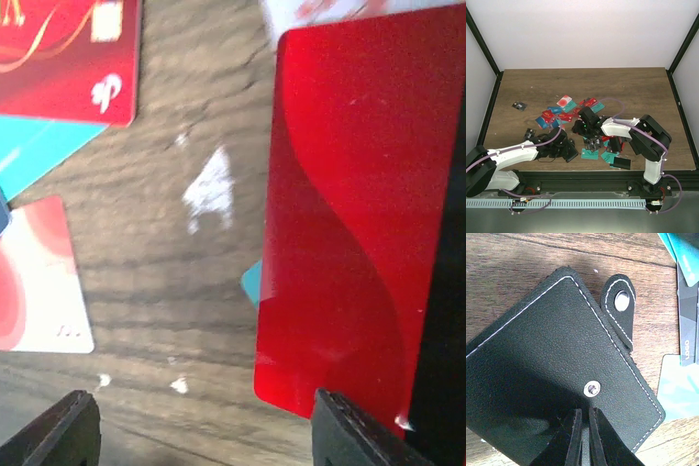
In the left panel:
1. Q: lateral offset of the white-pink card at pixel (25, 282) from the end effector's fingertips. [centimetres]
6.8 centimetres to the left
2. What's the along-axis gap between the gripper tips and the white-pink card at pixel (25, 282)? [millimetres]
71 millimetres
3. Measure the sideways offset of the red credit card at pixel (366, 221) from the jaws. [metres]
0.031 metres to the right
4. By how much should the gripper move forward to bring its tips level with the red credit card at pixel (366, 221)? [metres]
0.008 metres
